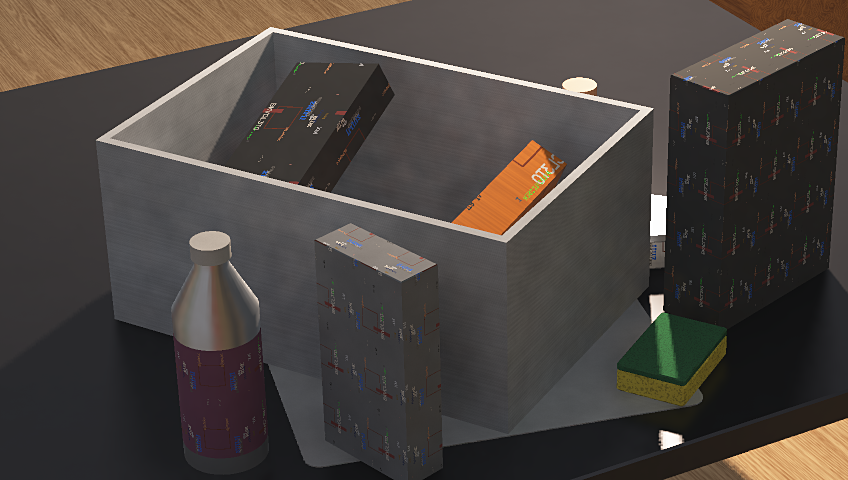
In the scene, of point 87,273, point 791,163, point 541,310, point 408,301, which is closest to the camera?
point 408,301

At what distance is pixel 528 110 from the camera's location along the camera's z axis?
6.267 ft

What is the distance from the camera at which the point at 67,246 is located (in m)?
2.03

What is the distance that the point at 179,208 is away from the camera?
181.4 centimetres

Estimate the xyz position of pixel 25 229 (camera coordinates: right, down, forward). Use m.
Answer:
(-0.367, -0.010, 2.059)

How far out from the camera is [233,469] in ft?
5.59

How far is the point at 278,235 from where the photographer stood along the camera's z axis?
1.77 meters

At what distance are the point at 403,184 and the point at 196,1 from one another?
2.40m

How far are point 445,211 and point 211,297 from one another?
0.41 metres

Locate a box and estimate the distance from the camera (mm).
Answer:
[380,352], 1643 mm

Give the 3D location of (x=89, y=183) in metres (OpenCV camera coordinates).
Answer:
(-0.319, -0.054, 2.137)

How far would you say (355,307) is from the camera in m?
1.65

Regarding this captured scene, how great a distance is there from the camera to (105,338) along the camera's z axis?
6.183 ft

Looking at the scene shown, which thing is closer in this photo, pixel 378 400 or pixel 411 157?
pixel 378 400

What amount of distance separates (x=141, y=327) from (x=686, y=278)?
462mm

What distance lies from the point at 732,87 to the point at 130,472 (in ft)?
1.83

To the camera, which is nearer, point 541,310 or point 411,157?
point 541,310

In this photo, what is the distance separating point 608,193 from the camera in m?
1.81
